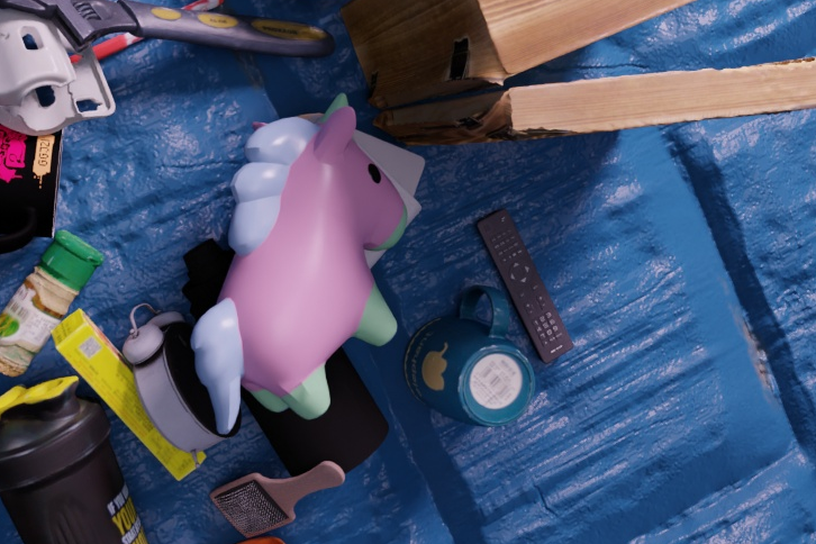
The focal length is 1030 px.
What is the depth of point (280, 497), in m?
0.776
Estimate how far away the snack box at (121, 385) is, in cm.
77.4
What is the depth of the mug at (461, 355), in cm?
82.5
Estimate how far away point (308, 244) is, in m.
0.646
